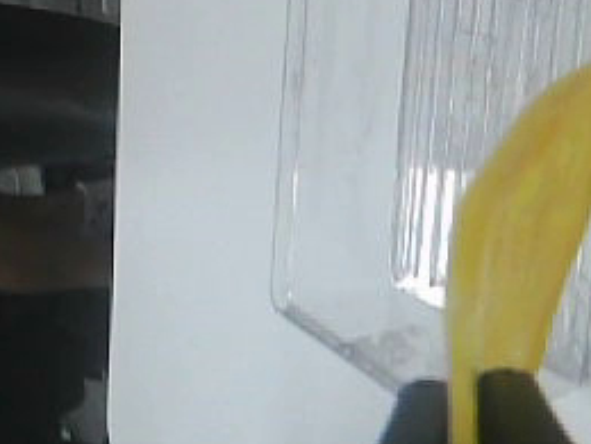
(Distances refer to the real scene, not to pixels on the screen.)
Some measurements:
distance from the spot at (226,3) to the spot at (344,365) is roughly 8 inches
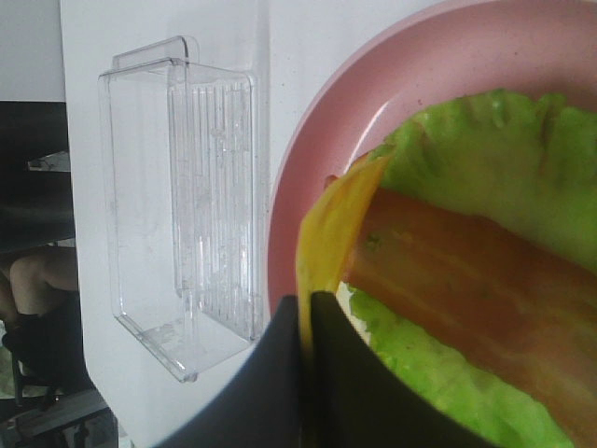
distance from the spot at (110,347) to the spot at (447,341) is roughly 20 inches
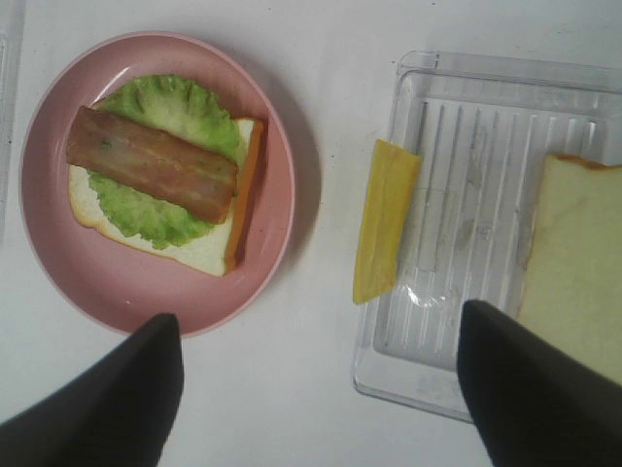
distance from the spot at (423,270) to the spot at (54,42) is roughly 13 inches
